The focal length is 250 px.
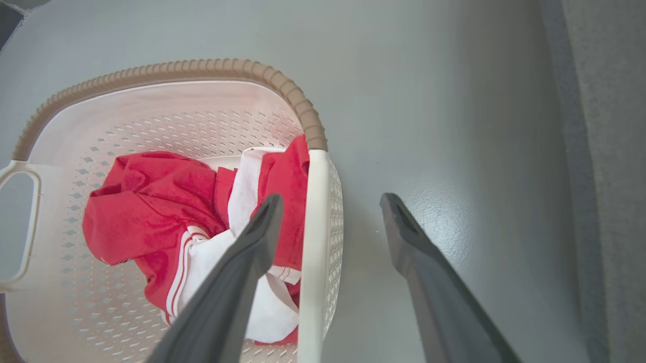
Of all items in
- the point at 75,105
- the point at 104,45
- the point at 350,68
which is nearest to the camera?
the point at 75,105

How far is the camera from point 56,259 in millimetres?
212

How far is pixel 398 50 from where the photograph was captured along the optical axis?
26.8cm

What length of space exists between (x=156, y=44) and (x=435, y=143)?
402mm

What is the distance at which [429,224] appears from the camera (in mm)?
239

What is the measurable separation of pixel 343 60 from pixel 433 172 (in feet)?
0.529

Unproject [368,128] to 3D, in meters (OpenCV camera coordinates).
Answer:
(0.049, -0.057, 0.270)

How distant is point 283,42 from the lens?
1.002ft

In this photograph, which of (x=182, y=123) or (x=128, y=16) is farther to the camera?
(x=128, y=16)

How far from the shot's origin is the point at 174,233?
0.726 feet

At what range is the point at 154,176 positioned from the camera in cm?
23.2

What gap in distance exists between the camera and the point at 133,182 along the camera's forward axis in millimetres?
226

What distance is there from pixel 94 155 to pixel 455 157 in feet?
1.144

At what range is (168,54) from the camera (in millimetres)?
337

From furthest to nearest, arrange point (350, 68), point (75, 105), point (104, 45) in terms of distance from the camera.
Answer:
point (104, 45) > point (350, 68) > point (75, 105)

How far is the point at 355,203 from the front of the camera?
25.8 cm

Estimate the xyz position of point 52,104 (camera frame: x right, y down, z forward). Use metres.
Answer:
(-0.215, -0.060, 0.183)

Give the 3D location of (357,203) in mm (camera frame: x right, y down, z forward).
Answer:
(35, 25, 257)

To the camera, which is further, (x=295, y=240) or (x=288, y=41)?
(x=288, y=41)

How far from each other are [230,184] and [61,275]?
0.563ft

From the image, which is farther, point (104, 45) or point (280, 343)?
point (104, 45)

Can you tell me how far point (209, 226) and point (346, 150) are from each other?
15.9 cm

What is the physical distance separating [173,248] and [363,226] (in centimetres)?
18.2
